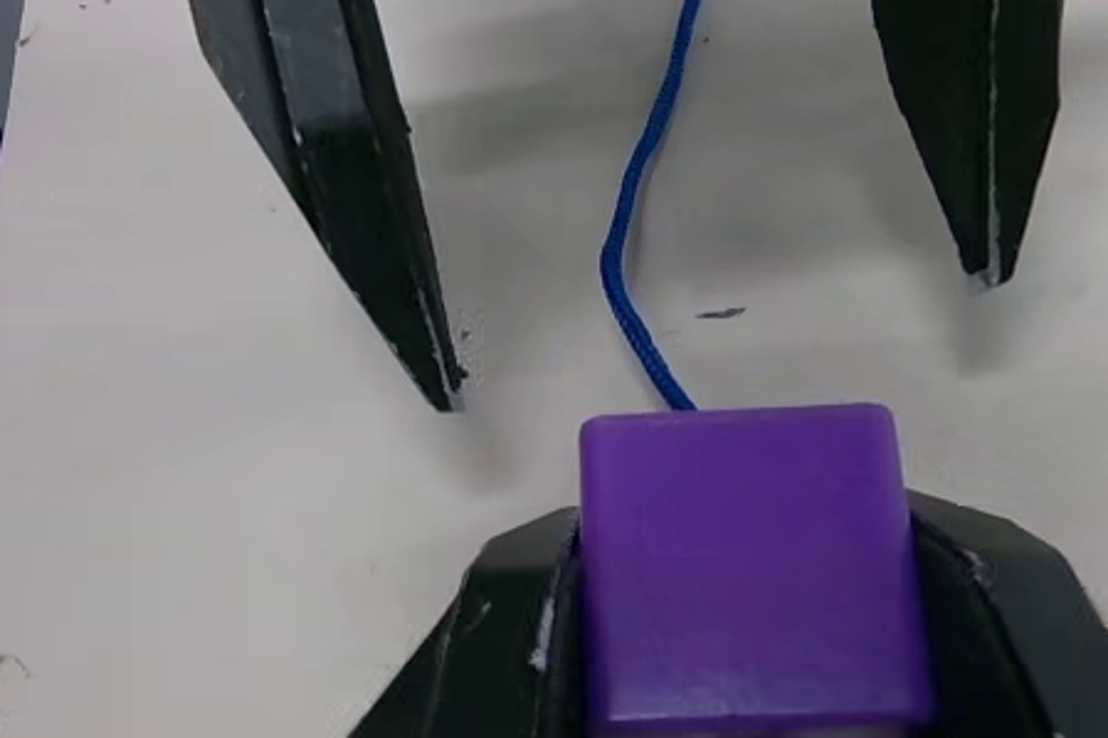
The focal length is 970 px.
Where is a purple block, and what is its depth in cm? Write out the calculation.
Location: (751, 591)
Edge pixels: (586, 605), (916, 589)
Apparent size = sqrt((916 - 586)^2 + (605 - 589)^2) = 330 px
Physical size ≈ 2.8 cm
Depth = focal length * physical size / apparent size = 970 * 2.8 / 330 = 8.2 cm
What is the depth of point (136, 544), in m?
0.115
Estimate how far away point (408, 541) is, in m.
0.113
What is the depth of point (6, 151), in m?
0.151
